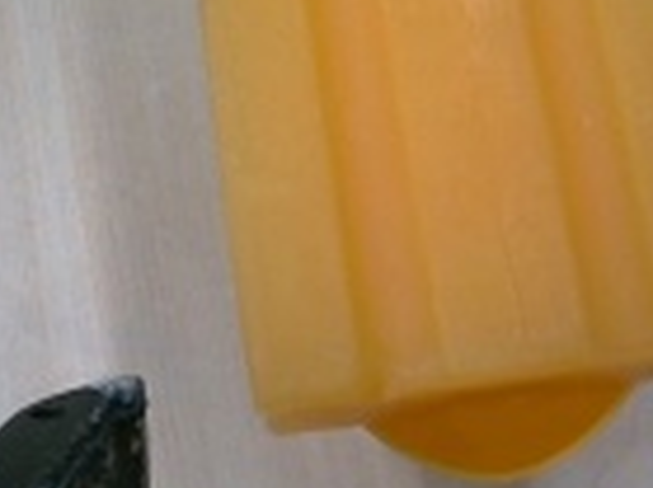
In terms of depth, which comes first from the camera: the spot at pixel (458, 302) or the spot at pixel (101, 133)?
=> The spot at pixel (458, 302), I think.
In terms of depth, which comes first from the camera: the spot at pixel (500, 213) or the spot at pixel (373, 462)?
=> The spot at pixel (500, 213), I think.
I'd like the distance from the camera to the spot at pixel (387, 147).
=> I'd say 14.4cm.
I need to know: is the spot at pixel (232, 152) over 27cm from the camera?
=> No.
I'm wondering how far the spot at pixel (232, 152) is from the spot at pixel (387, 147).
=> Looks like 2.1cm.
Quick one: depth of the spot at pixel (260, 236)?
=> The camera is 14.2cm from the spot at pixel (260, 236).
The spot at pixel (101, 133) and the spot at pixel (500, 213): distance?
=> That's roughly 12.6cm.
